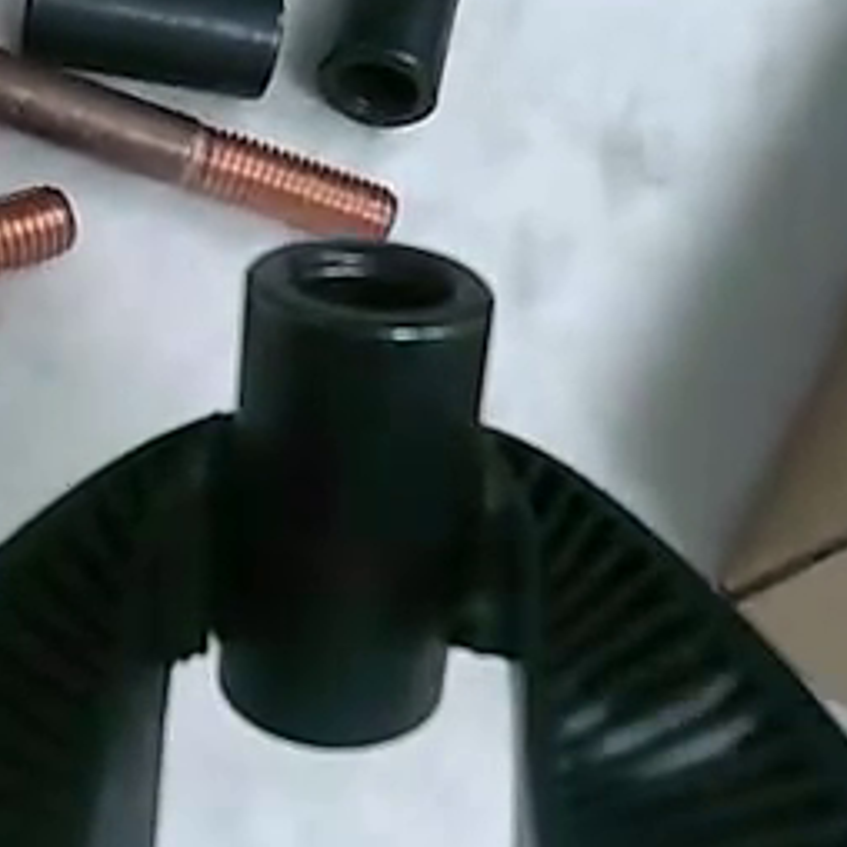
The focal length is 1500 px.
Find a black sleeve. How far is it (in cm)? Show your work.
Location: (351, 475)
Edges: (363, 746), (376, 243)
Size in the image = √((376 − 363)² + (746 − 243)²) = 503 px
Actual size ≈ 4.2 cm
Distance from the camera = focal length × actual size / size in the image = 1500 × 4.2 / 503 = 12.5 cm
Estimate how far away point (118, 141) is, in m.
0.195
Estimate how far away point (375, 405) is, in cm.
11.3
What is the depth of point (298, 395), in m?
0.115
